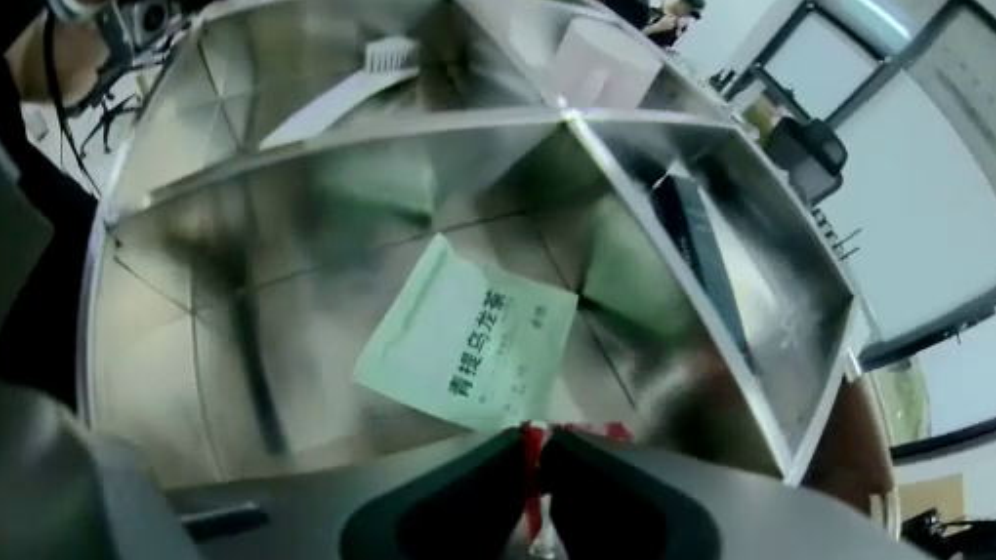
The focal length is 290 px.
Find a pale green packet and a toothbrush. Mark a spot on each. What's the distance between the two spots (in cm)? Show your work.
Pale green packet: at (467, 334), depth ≈ 14.0 cm
Toothbrush: at (334, 102), depth ≈ 16.7 cm
Offset across the image ≈ 18.9 cm
Depth offset = 16.7 − 14.0 = 2.7 cm
Total distance = √(offset across the image² + depth offset²) = √(18.9² + 2.7²) = 19.1 cm
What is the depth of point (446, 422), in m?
0.122
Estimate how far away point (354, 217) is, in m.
0.124
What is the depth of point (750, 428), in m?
0.094
